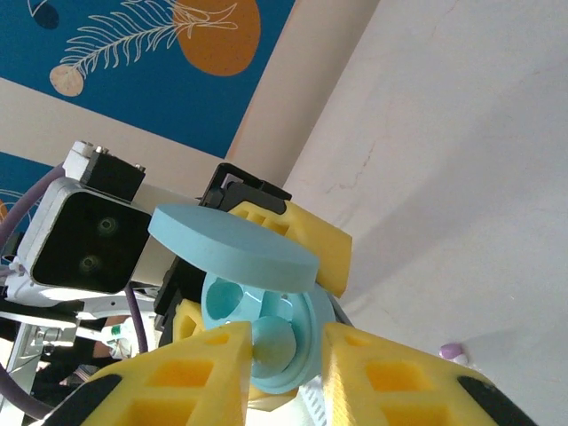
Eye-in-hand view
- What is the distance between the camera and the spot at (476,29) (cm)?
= 44.6
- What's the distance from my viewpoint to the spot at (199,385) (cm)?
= 7.1
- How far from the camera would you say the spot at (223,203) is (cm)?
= 16.4
